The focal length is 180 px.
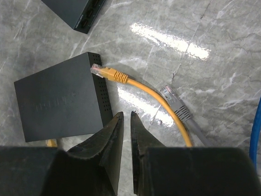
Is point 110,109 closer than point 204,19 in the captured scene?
No

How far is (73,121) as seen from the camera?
0.236 metres

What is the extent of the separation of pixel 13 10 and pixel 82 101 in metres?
0.233

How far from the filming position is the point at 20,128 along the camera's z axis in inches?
13.22

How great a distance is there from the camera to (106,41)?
0.766 feet

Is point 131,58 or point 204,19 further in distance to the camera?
point 131,58

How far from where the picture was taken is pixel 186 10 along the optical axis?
0.185m

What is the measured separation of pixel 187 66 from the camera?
0.624ft

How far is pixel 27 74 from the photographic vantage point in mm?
313

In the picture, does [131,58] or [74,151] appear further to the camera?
[131,58]

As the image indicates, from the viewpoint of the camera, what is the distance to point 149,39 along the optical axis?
0.206 meters

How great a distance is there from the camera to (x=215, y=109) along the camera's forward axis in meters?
0.181

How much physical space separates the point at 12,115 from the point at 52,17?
0.655 feet

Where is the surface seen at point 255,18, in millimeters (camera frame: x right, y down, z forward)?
(113, -72, 159)

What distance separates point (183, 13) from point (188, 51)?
0.039 m

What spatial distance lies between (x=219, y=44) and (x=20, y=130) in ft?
1.150

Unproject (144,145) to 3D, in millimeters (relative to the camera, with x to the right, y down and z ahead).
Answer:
(6, 21, 80)
